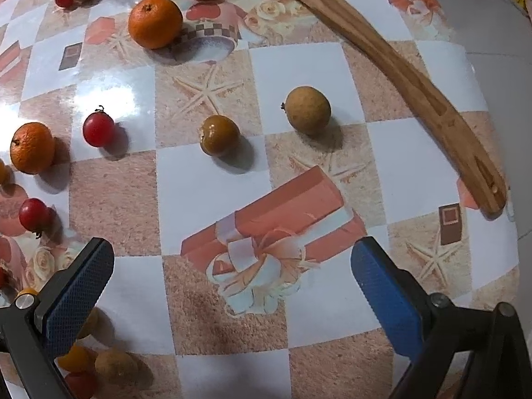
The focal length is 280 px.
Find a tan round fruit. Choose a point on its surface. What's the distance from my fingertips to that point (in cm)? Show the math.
Where the fingertips would meet: at (233, 237), depth ≈ 12.9 cm
Tan round fruit: at (306, 106), depth ≈ 14.5 cm
Ahead = object depth − fingertip depth = 14.5 − 12.9 = 1.6 cm
Right of the fingertips ≈ 3.9 cm
Down from the fingertips ≈ -6.5 cm
Straight-line distance = √(ahead² + right² + down²) = √(1.6² + 3.9² + (-6.5)²) = 7.7 cm
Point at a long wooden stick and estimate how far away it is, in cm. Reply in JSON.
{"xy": [318, 2], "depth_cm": 17.5}
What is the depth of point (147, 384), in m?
0.13
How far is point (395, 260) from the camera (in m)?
0.14
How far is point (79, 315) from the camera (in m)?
0.08
